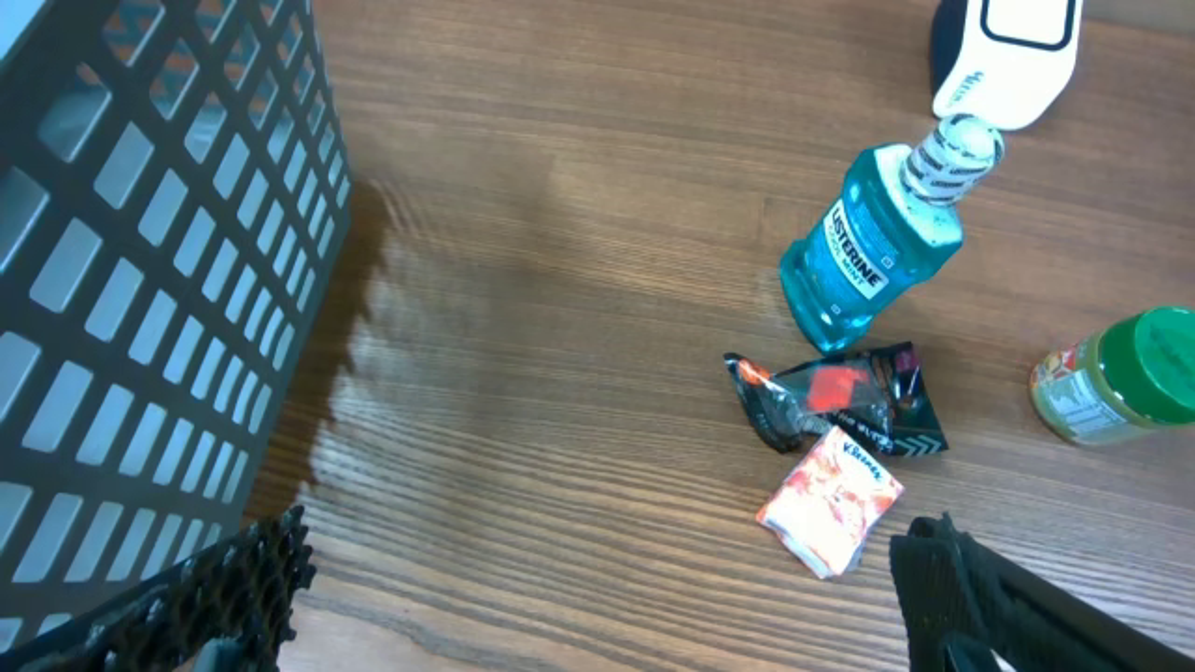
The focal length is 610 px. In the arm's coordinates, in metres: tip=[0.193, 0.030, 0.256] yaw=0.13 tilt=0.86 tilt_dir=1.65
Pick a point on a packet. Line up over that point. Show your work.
Packet: at (841, 491)
Spot straight below the gripper: (563, 584)
Offset right in the picture: about 0.157 m
Offset up in the picture: about 0.051 m
Picture right, in the arm's axes = (cos(yaw), sin(yaw)) = (cos(0.13), sin(0.13)) = (0.992, 0.130)
Picture up, in the arm's axes = (-sin(yaw), cos(yaw)) = (-0.130, 0.992)
Move = offset right * picture right + offset up * picture up = 0.157 * (0.992, 0.130) + 0.051 * (-0.130, 0.992) = (0.149, 0.071) m
New position = tip + move = (0.193, 0.030) + (0.149, 0.071) = (0.342, 0.101) m
Distance to move = sqrt(0.149^2 + 0.071^2) = 0.165 m
Already lined up (within 0.02 m)? 0.165 >= 0.02, so no
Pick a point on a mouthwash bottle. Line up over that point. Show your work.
Mouthwash bottle: at (885, 236)
Spot straight below the gripper: (563, 584)
Offset right in the picture: about 0.160 m
Offset up in the picture: about 0.169 m
Picture right, in the arm's axes = (cos(yaw), sin(yaw)) = (cos(0.13), sin(0.13)) = (0.992, 0.130)
Picture up, in the arm's axes = (-sin(yaw), cos(yaw)) = (-0.130, 0.992)
Move = offset right * picture right + offset up * picture up = 0.160 * (0.992, 0.130) + 0.169 * (-0.130, 0.992) = (0.137, 0.188) m
New position = tip + move = (0.193, 0.030) + (0.137, 0.188) = (0.330, 0.218) m
Distance to move = sqrt(0.137^2 + 0.188^2) = 0.233 m
Already lined up (within 0.02 m)? 0.233 >= 0.02, so no
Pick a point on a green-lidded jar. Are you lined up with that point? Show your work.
Green-lidded jar: at (1110, 383)
Spot straight below the gripper: (563, 584)
Offset right in the picture: about 0.317 m
Offset up in the picture: about 0.112 m
Picture right, in the arm's axes = (cos(yaw), sin(yaw)) = (cos(0.13), sin(0.13)) = (0.992, 0.130)
Picture up, in the arm's axes = (-sin(yaw), cos(yaw)) = (-0.130, 0.992)
Move = offset right * picture right + offset up * picture up = 0.317 * (0.992, 0.130) + 0.112 * (-0.130, 0.992) = (0.300, 0.152) m
New position = tip + move = (0.193, 0.030) + (0.300, 0.152) = (0.493, 0.182) m
Distance to move = sqrt(0.300^2 + 0.152^2) = 0.336 m
Lined up (within 0.02 m)? 0.336 >= 0.02, so no
